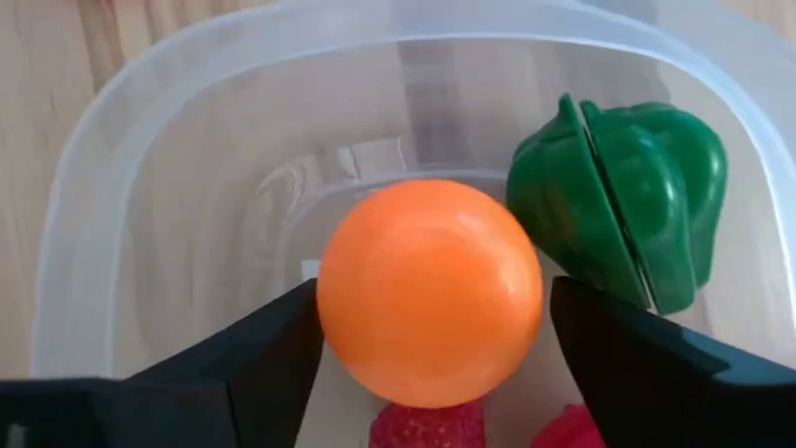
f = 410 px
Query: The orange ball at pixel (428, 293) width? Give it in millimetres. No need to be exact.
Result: 48
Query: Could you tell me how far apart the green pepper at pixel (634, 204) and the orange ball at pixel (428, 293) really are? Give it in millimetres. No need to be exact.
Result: 46
